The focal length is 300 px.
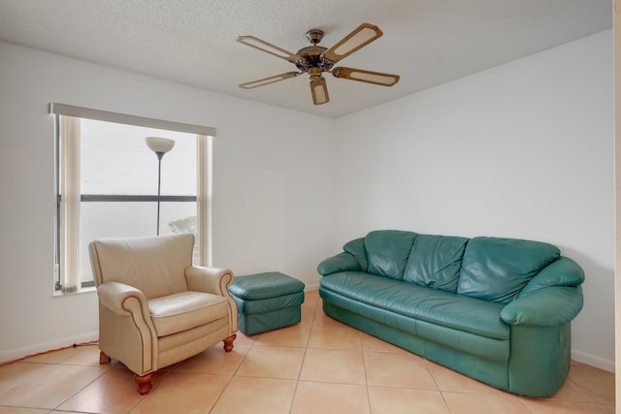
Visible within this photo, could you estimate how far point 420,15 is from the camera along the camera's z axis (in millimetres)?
2008

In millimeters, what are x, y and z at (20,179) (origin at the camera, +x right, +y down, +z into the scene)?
(-2313, -217, 2412)

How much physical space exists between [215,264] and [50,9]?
8.11 feet

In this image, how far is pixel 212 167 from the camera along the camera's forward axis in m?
3.36

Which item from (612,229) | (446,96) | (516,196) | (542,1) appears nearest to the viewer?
(542,1)

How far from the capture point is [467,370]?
6.93 ft

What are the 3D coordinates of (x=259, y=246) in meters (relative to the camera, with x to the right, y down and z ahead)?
(-0.63, 0.49, 3.74)

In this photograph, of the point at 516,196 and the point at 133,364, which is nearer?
the point at 133,364

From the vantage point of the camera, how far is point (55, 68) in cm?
253

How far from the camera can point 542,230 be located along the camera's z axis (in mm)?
2525

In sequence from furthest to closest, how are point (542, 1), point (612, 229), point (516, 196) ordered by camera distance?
point (516, 196)
point (612, 229)
point (542, 1)

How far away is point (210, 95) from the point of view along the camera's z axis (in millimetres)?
3357

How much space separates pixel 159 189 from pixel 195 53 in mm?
1372

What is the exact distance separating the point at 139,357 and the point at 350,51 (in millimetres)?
2306

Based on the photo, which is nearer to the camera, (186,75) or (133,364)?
(133,364)

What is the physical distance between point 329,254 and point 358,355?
6.75ft

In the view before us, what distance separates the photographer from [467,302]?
237 cm

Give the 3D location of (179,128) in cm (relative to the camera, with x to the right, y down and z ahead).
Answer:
(-136, -81, 312)

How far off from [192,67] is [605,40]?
3282 millimetres

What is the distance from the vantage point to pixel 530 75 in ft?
8.45

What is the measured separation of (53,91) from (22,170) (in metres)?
0.70

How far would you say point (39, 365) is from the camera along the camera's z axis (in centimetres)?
229

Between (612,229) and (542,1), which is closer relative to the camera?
(542,1)
